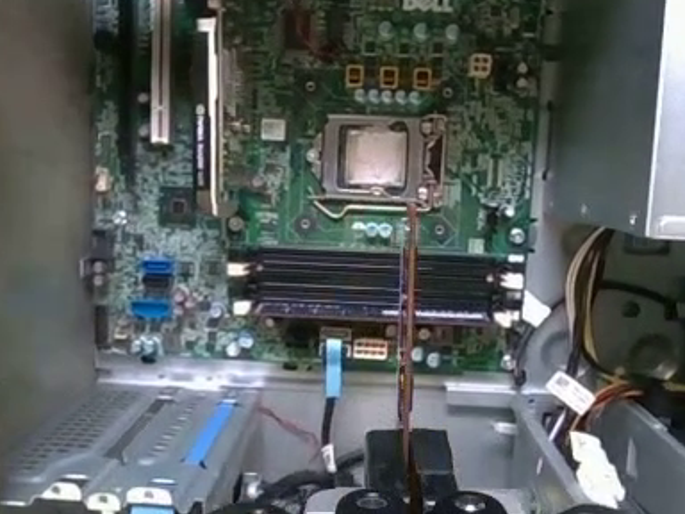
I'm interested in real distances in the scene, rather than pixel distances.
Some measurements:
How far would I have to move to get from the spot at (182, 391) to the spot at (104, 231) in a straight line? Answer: 102 millimeters
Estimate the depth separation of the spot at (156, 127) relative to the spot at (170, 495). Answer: 104 millimeters
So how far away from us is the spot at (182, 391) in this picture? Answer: 409 millimeters
